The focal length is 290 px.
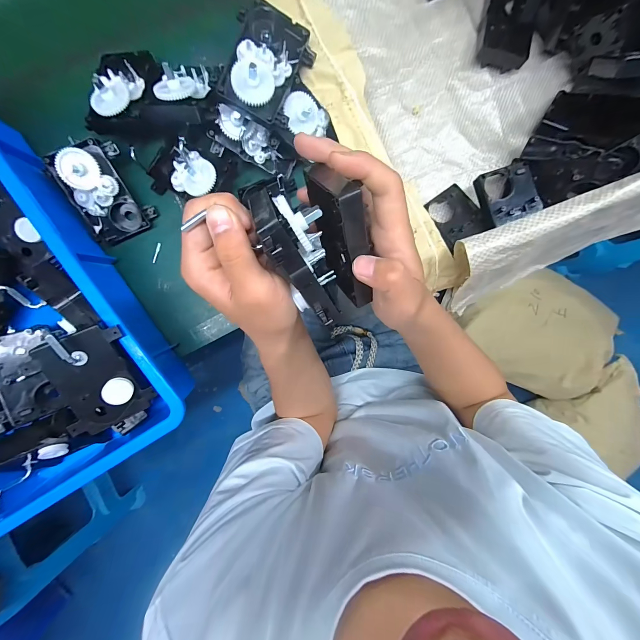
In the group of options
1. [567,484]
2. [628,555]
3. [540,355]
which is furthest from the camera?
[540,355]

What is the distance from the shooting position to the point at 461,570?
0.185 metres

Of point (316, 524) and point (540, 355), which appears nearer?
point (316, 524)

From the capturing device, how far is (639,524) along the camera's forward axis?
19.7 cm

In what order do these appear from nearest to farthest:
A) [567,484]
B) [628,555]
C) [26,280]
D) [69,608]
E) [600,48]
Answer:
[628,555] < [567,484] < [26,280] < [600,48] < [69,608]

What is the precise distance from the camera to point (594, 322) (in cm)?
92.9

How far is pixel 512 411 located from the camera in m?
0.332

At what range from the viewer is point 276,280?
0.197 m

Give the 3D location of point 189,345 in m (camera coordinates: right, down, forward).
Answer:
(-0.178, 0.035, 0.392)

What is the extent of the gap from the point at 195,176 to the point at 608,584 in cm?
47.5

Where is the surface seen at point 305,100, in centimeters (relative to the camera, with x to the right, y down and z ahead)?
(-1.6, -24.2, 31.6)

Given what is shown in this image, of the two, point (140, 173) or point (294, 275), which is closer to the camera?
point (294, 275)

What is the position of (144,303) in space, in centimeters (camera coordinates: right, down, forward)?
(-23.7, -2.3, 38.6)

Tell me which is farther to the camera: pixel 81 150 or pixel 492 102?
pixel 492 102

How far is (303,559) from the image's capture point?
0.222m

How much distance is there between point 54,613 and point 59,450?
1563 millimetres

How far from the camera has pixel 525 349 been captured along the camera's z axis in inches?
38.70

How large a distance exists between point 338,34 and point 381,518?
0.488 m

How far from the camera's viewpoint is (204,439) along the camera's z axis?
3.892 feet

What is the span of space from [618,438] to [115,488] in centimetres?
175.5

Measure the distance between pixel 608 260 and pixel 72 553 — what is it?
2.018 meters

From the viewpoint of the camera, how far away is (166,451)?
1.167 m
